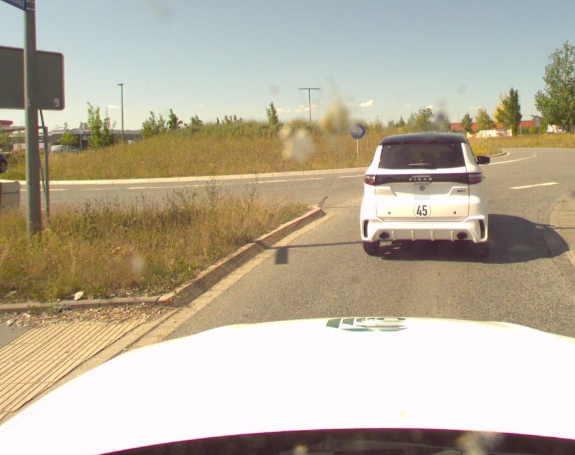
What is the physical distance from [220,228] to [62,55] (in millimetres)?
4115

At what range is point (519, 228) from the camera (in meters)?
6.73

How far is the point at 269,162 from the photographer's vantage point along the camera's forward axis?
17758 millimetres

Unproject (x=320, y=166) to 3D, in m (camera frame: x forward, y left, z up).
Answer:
(17.16, -1.23, 2.13)

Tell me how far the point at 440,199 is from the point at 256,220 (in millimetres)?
3044

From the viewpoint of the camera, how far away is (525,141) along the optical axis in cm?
4082

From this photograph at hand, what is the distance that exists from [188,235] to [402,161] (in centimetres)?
294

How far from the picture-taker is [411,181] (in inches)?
213

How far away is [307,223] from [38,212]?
3969mm

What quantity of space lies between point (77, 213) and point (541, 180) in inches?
402

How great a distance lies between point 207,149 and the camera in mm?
21177

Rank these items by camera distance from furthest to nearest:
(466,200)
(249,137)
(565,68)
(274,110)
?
(565,68), (274,110), (249,137), (466,200)

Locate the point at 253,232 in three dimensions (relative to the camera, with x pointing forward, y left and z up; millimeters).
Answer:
(6900, 408, -48)

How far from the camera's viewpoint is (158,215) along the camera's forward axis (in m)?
7.23

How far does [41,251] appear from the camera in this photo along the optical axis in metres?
5.83

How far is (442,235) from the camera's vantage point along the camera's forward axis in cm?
536

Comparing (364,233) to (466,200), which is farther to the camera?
(364,233)

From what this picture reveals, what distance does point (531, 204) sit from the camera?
8.39m

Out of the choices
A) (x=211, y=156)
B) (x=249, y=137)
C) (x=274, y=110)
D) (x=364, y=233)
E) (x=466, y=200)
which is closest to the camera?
(x=466, y=200)

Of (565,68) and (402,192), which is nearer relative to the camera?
(402,192)

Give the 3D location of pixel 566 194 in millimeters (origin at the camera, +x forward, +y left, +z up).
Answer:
(9135, -5645, 584)

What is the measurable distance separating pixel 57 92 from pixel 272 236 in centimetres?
420

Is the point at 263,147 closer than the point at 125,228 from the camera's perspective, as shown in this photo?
No
